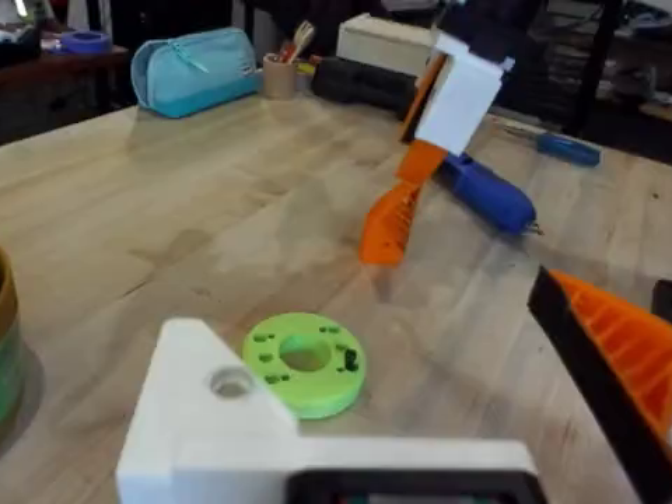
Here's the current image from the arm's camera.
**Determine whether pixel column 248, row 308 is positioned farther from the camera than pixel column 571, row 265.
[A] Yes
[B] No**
B

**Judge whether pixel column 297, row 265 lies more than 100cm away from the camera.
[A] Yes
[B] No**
B

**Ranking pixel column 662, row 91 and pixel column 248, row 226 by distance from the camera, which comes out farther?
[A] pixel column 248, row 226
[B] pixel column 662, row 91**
B

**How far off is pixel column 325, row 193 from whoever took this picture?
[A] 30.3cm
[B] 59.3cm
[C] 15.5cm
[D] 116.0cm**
B

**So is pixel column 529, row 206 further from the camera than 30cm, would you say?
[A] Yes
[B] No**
A

